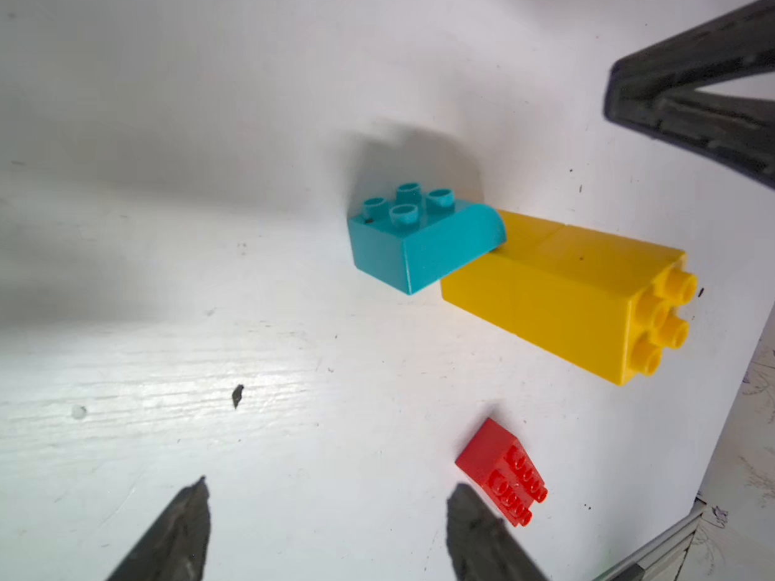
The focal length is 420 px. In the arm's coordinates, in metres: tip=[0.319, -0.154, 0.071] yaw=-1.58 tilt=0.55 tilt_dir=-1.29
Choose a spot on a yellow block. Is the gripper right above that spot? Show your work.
Yellow block: at (587, 292)
Spot straight below the gripper: (237, 370)
Error right in the image ~ 0.092 m
Error up in the image ~ 0.032 m
Image right, in the arm's axes = (cos(yaw), sin(yaw)) = (cos(-1.58), sin(-1.58)) = (-0.009, -1.000)
Image up, in the arm's axes = (-sin(yaw), cos(yaw)) = (1.000, -0.009)
Move = error right * image right + error up * image up = 0.092 * (-0.009, -1.000) + 0.032 * (1.000, -0.009) = (0.031, -0.092) m
New position = tip + move = (0.319, -0.154) + (0.031, -0.092) = (0.350, -0.246) m
Length of the move = sqrt(0.031**2 + (-0.092)**2) = 0.097 m
Lined up (within 0.02 m)? 0.097 >= 0.02, so no
